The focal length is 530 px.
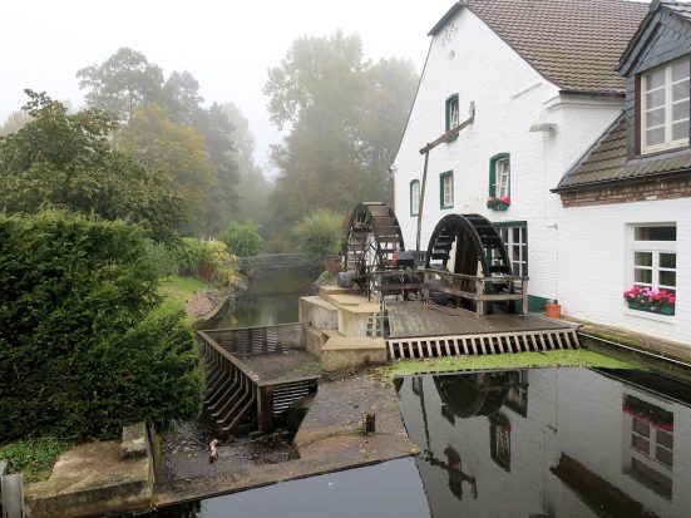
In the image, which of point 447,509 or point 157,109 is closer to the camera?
point 447,509

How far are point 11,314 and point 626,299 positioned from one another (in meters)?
9.16

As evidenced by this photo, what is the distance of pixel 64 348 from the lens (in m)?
5.43

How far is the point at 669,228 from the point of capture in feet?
28.7

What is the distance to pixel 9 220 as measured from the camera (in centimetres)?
539

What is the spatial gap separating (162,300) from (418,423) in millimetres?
3497

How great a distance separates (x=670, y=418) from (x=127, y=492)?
5.83 m

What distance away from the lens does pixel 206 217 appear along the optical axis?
1767 inches

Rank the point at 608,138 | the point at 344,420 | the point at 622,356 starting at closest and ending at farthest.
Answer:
the point at 344,420 → the point at 622,356 → the point at 608,138

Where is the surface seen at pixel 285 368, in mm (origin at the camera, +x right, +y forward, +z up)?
(-1366, 12080, -2478)

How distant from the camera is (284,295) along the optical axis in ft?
95.5

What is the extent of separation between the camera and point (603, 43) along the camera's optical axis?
1302 centimetres

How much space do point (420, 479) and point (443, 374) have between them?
352 centimetres

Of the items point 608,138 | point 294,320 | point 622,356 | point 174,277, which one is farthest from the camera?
point 174,277

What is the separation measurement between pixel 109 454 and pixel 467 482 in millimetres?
3388

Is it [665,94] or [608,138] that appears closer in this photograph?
[665,94]

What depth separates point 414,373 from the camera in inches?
330

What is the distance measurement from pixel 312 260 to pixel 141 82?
20788 mm

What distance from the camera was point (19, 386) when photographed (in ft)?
17.4

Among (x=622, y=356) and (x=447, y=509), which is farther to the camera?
(x=622, y=356)

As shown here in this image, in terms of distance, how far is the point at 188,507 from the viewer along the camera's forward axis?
15.1 ft

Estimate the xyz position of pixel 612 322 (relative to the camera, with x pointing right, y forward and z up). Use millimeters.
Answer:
(4863, 9681, -1165)

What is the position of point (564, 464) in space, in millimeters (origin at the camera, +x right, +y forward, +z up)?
(2094, 5075, -1963)
